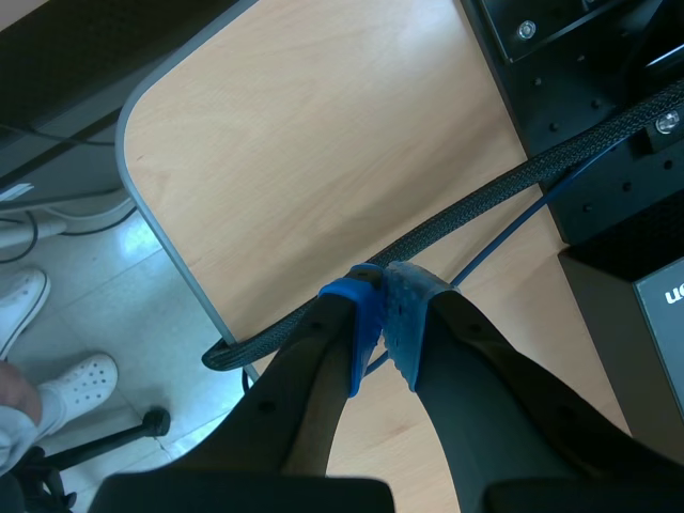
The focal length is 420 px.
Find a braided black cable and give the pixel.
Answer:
(502, 182)

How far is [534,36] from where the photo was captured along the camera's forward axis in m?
0.251

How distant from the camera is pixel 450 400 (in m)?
0.093

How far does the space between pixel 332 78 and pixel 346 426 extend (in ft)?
0.811

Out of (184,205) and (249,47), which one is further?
(184,205)

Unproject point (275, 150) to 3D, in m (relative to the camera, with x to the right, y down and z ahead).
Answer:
(-0.045, -0.074, 0.270)

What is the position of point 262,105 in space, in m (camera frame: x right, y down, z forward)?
(-0.052, -0.100, 0.263)

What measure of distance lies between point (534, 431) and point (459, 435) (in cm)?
2.9

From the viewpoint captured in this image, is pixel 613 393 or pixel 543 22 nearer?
pixel 543 22

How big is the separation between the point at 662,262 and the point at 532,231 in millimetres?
81

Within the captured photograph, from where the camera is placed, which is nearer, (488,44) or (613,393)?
(488,44)

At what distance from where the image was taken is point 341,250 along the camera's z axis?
287 mm

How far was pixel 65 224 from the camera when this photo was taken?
0.943 meters

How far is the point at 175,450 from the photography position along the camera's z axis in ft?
3.649

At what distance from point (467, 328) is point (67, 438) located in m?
1.324

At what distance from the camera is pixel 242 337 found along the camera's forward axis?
11.71 inches

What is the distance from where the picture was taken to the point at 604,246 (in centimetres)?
27.3

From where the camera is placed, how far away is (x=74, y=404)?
3.117 feet
